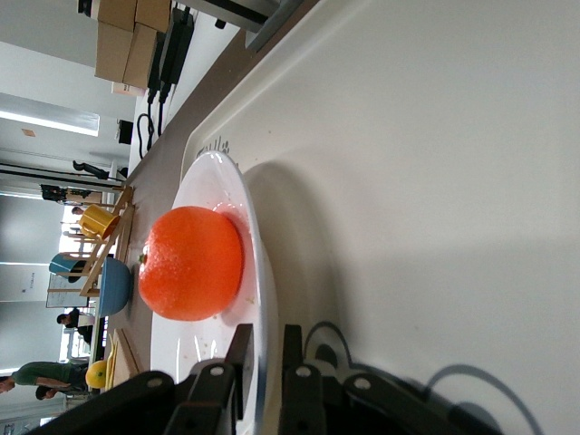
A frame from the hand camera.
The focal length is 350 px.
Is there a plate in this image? Yes.
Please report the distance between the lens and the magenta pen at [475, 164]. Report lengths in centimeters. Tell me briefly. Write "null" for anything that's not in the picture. null
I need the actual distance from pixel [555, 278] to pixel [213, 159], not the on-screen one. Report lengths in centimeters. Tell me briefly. It's about 18.0 centimetres.
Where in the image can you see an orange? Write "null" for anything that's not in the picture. [191, 263]
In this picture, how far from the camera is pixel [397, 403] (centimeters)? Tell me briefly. Pixel [397, 403] sits about 10.0 centimetres away.
